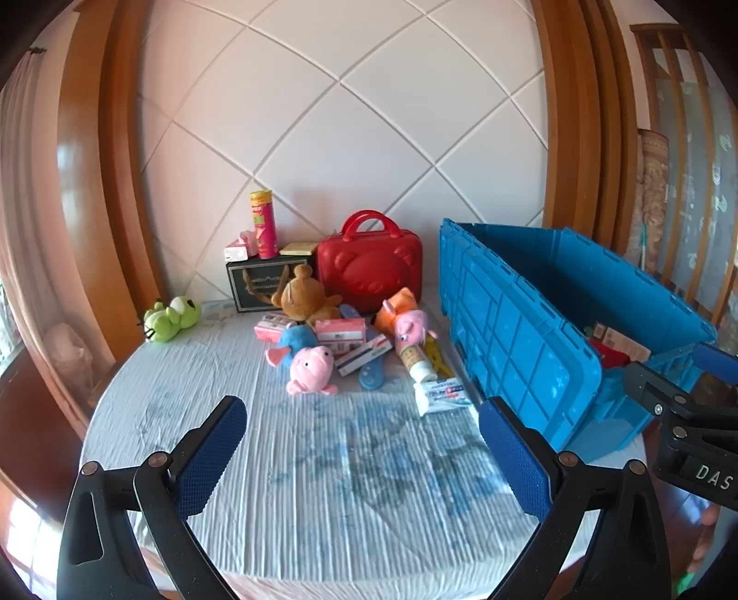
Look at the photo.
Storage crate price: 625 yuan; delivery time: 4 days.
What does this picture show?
Soft toys, small boxes, a red case and a big blue crate sit on a cloth-covered table, with black and blue gripper parts in the foreground.
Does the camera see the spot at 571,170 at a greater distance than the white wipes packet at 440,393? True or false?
true
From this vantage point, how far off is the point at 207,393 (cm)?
57.1 centimeters
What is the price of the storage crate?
625 yuan
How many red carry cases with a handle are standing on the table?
There is one red carry case.
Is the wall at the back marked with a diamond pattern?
Yes, lines cross the wall to form a diamond pattern.
